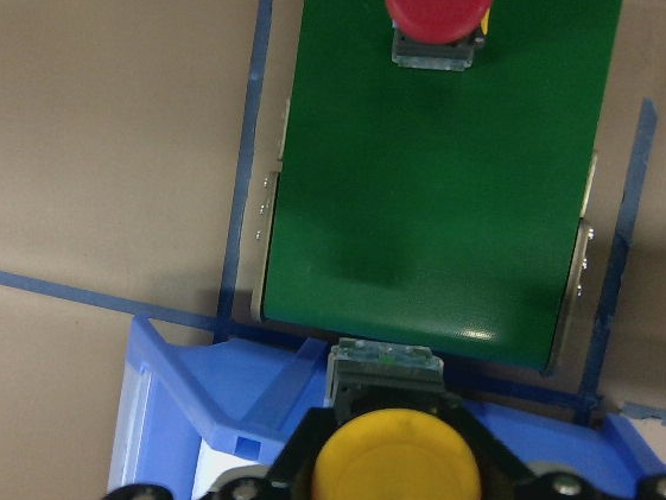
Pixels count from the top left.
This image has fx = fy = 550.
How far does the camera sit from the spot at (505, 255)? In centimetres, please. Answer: Roughly 26.8 cm.
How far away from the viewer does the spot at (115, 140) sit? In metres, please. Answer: The camera is 0.376 m from the spot at (115, 140).
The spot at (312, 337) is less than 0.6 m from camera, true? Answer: Yes
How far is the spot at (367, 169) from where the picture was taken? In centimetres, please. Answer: 27.6 cm, roughly.
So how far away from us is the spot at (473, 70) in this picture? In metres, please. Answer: The spot at (473, 70) sits about 0.260 m away.
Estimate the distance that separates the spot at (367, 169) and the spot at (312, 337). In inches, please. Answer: It's about 5.4 in.
